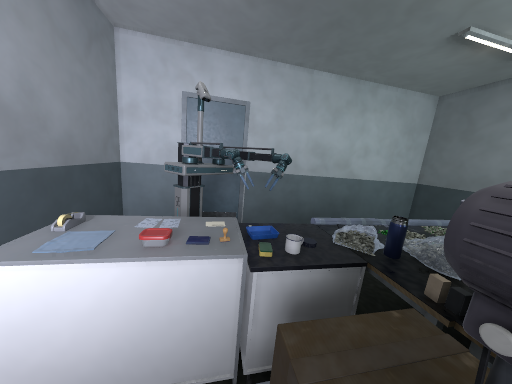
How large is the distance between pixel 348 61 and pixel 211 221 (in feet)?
10.392

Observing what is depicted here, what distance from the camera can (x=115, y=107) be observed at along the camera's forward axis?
2.558 meters

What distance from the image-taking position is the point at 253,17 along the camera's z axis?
6.731ft

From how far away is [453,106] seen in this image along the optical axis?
3454 millimetres

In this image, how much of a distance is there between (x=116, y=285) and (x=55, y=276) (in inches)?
8.29

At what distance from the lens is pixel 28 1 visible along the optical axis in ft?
4.457

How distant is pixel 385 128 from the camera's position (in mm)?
3579

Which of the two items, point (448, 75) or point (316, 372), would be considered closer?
point (316, 372)

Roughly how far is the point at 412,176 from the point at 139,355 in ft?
16.939

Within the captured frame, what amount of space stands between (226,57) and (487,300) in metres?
3.441

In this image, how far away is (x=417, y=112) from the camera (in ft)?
11.992

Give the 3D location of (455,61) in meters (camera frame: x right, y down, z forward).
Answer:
(2.776, -1.816, 2.511)

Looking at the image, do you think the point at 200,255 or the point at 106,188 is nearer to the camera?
the point at 200,255

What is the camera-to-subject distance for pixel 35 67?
143.3cm

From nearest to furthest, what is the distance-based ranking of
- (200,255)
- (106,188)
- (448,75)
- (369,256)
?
(200,255) → (369,256) → (106,188) → (448,75)

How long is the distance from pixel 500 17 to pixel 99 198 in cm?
477.0

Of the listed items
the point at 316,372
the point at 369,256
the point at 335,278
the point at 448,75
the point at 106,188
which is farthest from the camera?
the point at 448,75

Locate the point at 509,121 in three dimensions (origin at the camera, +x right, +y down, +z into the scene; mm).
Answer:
(3903, -1086, 2779)

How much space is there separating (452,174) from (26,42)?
5.882 meters

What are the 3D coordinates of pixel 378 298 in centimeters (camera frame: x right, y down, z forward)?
(119.9, 104.3, 176.7)

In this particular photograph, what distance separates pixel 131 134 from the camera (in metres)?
2.716

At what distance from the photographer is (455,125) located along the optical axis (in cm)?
341.1

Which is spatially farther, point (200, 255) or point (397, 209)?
point (397, 209)
